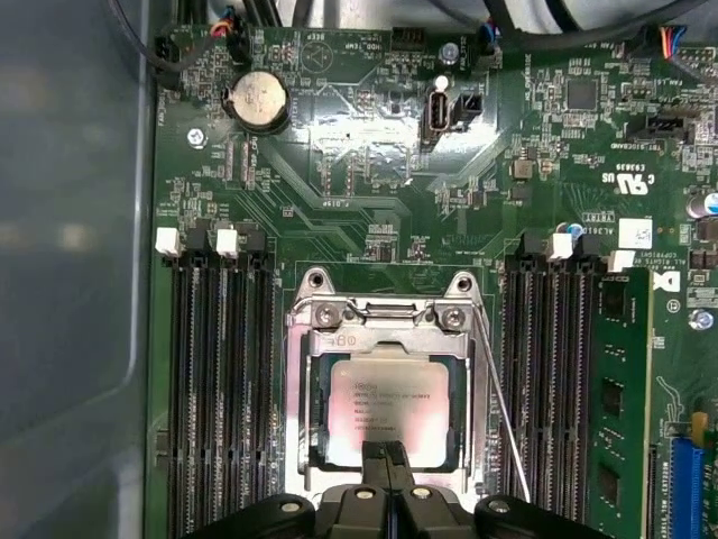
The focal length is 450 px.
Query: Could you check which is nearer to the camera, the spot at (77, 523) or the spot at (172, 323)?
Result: the spot at (77, 523)
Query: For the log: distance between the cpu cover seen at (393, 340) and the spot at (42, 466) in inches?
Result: 4 in
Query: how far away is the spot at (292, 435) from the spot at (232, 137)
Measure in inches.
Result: 4 in
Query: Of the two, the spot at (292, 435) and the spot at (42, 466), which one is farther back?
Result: the spot at (292, 435)
